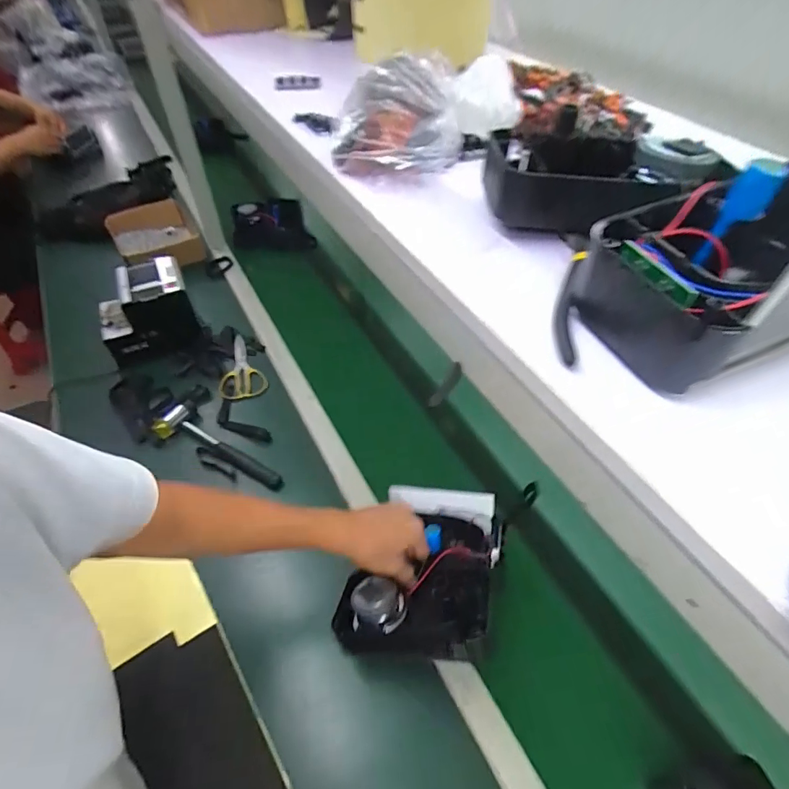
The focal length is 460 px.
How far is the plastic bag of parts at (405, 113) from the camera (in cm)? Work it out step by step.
Edges: (334, 133), (462, 134)
True size across the line of sight ≈ 11.1 cm
Size in pixels = √((462 − 334)² + (134 − 133)²) = 128 px
Depth = focal length × true size ÷ size in pixels = 460 × 11.1 ÷ 128 = 39.9 cm
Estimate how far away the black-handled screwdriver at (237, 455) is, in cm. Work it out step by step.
Edges: (181, 427), (283, 486)
True size across the line of sight ≈ 20.7 cm
Size in pixels = √((283 − 181)² + (486 − 427)²) = 118 px
Depth = focal length × true size ÷ size in pixels = 460 × 20.7 ÷ 118 = 80.7 cm
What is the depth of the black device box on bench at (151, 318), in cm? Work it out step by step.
Edges: (101, 336), (193, 307)
True size across the line of sight ≈ 19.8 cm
Size in pixels = √((193 − 101)² + (336 − 307)²) = 96 px
Depth = focal length × true size ÷ size in pixels = 460 × 19.8 ÷ 96 = 94.9 cm
